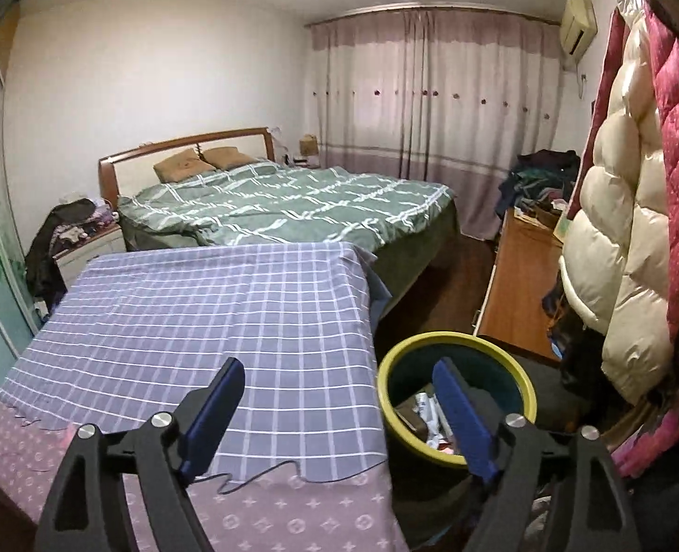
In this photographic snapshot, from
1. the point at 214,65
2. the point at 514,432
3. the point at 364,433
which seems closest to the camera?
the point at 514,432

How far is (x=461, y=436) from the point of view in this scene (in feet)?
0.268

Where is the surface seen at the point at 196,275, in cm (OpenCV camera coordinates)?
(-27.2, -0.4, 50.0)

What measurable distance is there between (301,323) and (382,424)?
0.184 m

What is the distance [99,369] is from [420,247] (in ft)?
4.911

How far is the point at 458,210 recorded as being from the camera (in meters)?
2.740

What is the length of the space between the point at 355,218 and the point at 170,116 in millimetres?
2165

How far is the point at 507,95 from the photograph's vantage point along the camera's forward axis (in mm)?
2014

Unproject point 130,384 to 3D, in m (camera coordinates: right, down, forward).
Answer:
(-0.259, 0.131, 0.266)

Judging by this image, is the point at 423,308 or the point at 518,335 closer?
the point at 518,335

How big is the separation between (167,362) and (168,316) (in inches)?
4.15

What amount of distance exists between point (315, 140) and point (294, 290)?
3.427 meters

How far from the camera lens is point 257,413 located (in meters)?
0.256

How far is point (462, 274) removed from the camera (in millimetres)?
2162

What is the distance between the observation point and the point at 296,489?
188mm

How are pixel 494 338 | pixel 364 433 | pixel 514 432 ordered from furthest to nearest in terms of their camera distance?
pixel 494 338, pixel 364 433, pixel 514 432

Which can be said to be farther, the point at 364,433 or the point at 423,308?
the point at 423,308

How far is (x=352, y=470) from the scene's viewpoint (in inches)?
8.11

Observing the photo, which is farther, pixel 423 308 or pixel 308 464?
pixel 423 308

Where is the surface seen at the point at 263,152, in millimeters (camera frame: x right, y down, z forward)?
(-862, -1412, 2983)

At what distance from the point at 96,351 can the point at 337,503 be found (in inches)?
15.40

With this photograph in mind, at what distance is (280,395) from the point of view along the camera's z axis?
27.9 centimetres

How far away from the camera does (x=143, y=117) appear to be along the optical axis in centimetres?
179.6
